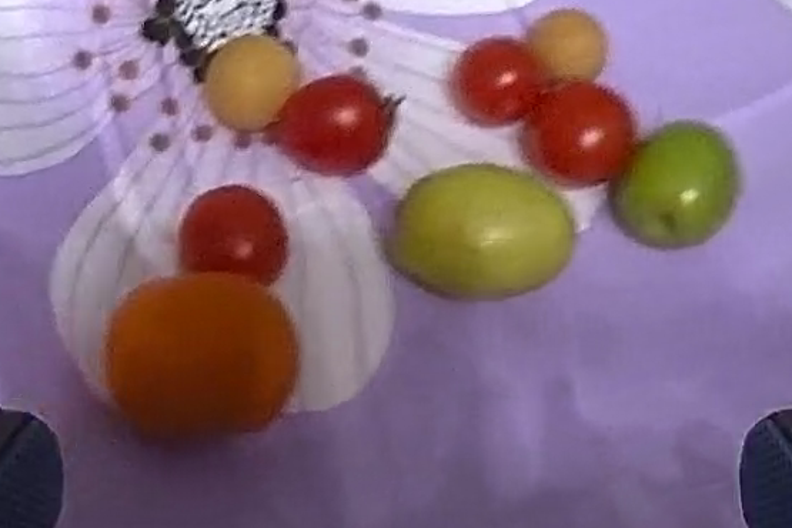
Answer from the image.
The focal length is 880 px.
### is the green fruit near (480, 230) more than 2 cm across
True or false?
True

### Which horizontal direction should the red tomato near (234, 230) be moved so that it is in the centre of the image, not off to one side?
right

### To get to the red tomato near (234, 230), must the green fruit near (480, 230) move right or left in the picture?
left

